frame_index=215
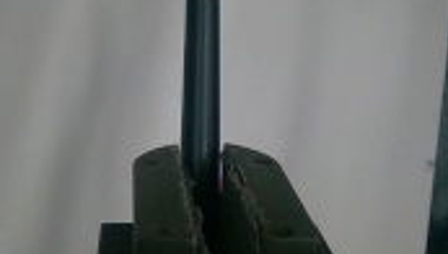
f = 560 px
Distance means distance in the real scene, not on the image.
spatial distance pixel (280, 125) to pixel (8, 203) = 9.9 centimeters
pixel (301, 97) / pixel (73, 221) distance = 9.2 centimeters
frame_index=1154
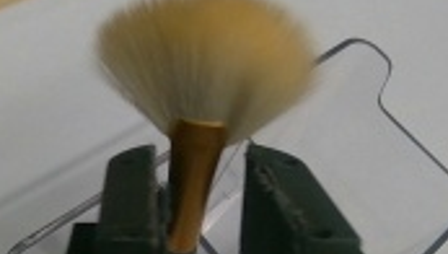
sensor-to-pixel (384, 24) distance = 34.8 centimeters
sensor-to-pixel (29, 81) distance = 25.3 centimeters
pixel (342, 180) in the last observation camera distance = 27.7 centimeters
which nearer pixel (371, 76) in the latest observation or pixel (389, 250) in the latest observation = pixel (389, 250) in the latest observation
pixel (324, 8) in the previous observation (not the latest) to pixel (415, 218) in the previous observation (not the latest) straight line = 8.2 centimeters
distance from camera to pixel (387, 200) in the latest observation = 27.8 centimeters
